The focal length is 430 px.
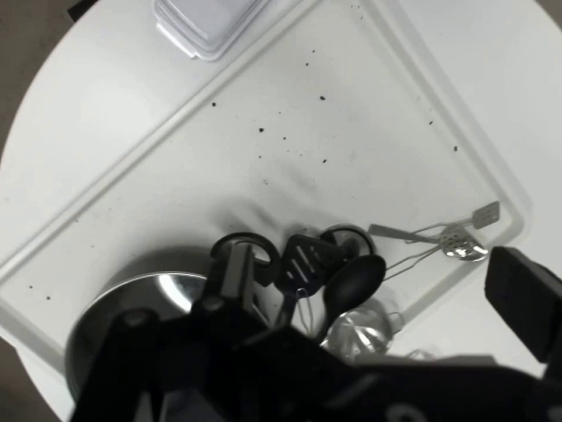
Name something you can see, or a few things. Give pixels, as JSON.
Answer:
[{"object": "lid", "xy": [116, 311]}]

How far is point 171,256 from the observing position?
58.7cm

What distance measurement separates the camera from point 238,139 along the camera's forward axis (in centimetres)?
56.8

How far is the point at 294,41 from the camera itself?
540 mm

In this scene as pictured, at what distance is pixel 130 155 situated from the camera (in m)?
0.554

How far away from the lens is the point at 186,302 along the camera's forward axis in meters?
0.609

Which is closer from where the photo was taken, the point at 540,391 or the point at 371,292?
the point at 540,391

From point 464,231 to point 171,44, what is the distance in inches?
18.73

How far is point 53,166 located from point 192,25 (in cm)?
25.2

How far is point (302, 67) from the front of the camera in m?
0.550

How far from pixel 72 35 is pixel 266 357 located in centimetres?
54.7

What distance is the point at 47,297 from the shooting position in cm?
59.5

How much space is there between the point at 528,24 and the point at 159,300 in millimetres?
619

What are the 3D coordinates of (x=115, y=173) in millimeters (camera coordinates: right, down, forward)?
(-213, -48, 556)

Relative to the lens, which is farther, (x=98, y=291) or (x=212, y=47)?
(x=98, y=291)

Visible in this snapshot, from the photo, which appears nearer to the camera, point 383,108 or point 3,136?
point 383,108

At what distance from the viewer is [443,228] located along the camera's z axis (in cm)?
62.8

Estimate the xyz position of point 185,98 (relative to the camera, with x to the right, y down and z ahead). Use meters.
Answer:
(-0.120, -0.143, 0.546)
